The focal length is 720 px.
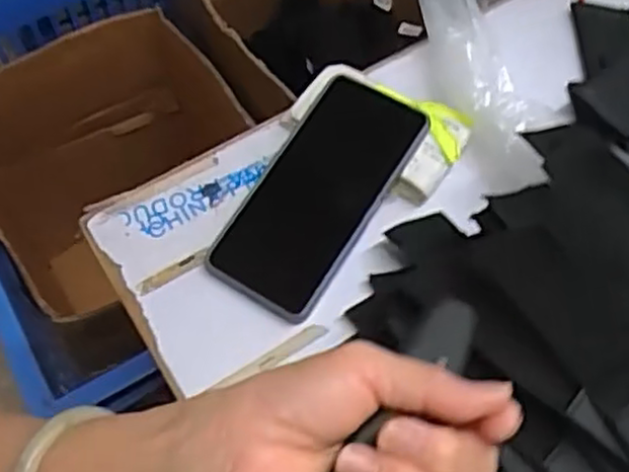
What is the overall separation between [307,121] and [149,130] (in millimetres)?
780

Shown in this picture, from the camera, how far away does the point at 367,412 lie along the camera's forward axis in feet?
0.92

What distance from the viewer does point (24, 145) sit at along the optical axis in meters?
1.09

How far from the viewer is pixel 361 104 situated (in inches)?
19.46

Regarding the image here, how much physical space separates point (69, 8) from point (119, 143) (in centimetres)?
22.9

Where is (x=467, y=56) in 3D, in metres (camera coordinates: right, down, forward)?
(0.110, -0.130, 0.521)

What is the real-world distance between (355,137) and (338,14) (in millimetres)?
853

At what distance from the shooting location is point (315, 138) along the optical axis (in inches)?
19.58

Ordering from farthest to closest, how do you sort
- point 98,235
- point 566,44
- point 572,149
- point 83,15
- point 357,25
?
point 357,25 > point 83,15 > point 566,44 > point 98,235 > point 572,149

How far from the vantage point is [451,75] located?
1.720 ft

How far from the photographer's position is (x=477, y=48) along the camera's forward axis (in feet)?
1.70

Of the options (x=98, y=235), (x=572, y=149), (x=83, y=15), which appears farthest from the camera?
(x=83, y=15)

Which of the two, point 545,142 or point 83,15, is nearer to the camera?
point 545,142

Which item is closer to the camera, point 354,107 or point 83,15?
point 354,107

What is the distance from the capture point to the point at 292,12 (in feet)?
4.21

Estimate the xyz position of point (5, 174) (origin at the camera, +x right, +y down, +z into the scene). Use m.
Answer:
(-0.479, -0.095, 1.107)

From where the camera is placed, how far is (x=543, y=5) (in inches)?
22.84

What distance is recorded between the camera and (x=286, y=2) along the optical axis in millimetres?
1281

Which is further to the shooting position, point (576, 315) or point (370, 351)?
point (576, 315)

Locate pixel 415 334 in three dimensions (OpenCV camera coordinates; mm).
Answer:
(44, 43, 317)

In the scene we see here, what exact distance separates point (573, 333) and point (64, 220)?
104.0 cm

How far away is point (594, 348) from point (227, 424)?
0.591 ft
